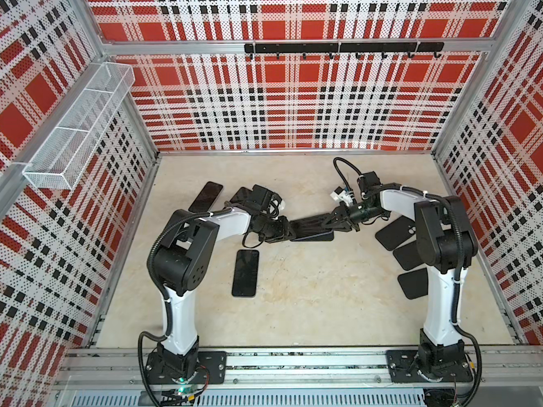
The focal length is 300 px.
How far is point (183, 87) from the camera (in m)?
1.04
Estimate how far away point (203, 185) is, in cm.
111.9
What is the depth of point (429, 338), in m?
0.66
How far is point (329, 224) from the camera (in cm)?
93.6
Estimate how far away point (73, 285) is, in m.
0.81
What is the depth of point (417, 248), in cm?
62.0
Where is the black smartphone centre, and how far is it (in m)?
(244, 284), 0.883 m
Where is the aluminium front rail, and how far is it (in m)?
(287, 379), 0.742 m
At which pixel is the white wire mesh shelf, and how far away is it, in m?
(58, 163), 0.692 m
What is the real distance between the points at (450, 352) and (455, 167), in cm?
73.3
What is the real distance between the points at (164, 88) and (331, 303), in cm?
88.7
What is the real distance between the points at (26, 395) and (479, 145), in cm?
140.5
